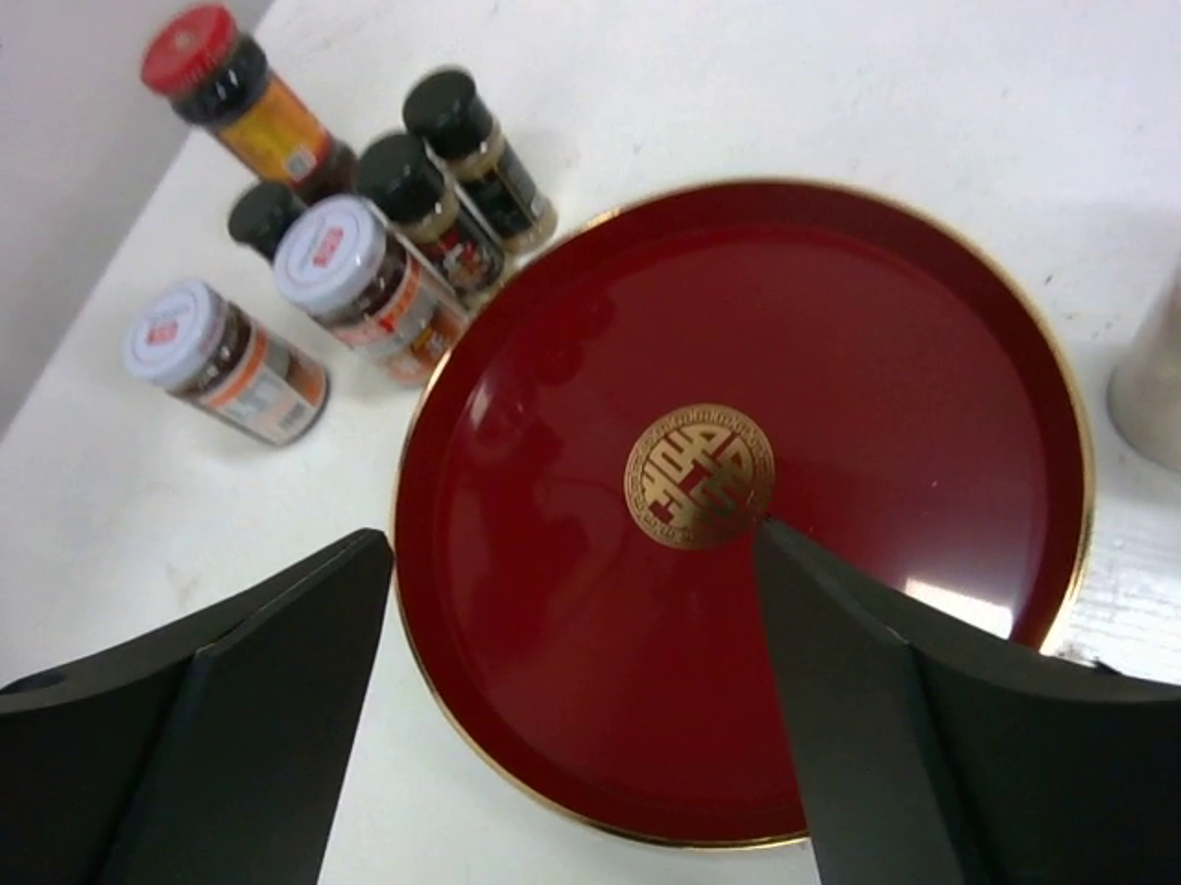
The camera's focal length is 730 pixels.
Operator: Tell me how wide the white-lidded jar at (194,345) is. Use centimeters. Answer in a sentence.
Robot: The breadth of the white-lidded jar at (194,345) is about 5.4 centimeters.
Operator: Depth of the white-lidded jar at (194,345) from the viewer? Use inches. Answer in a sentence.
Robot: The camera sees the white-lidded jar at (194,345) at a depth of 14.5 inches.
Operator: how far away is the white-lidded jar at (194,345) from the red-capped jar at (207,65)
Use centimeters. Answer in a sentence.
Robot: The white-lidded jar at (194,345) lies at a distance from the red-capped jar at (207,65) of about 16.9 centimeters.
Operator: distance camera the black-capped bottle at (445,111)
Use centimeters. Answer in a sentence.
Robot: The black-capped bottle at (445,111) appears at a camera distance of 34.7 centimeters.
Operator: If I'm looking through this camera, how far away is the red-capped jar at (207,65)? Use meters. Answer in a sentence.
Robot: From where the picture was taken, the red-capped jar at (207,65) is about 0.406 meters away.
